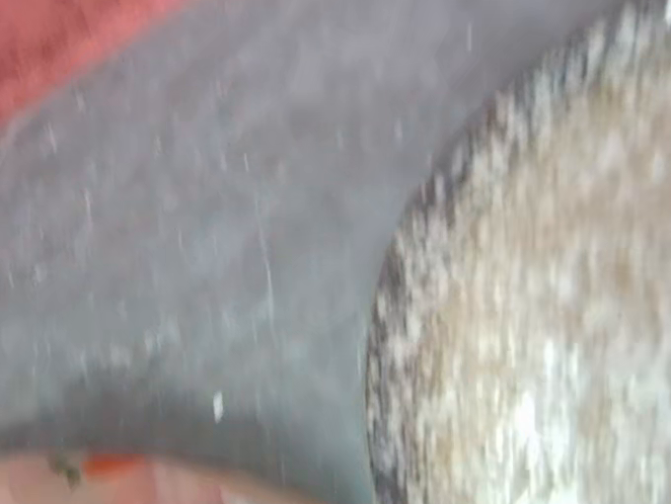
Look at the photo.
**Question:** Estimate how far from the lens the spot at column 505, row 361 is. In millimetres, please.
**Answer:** 268mm

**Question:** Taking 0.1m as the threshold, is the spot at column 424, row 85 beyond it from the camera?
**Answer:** yes

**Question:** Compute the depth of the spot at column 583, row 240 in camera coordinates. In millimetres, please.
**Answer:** 270mm

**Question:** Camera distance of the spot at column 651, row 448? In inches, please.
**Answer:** 9.4in

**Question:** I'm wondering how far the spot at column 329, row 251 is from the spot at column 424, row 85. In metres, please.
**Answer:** 0.089m

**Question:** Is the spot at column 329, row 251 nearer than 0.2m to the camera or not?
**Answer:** no

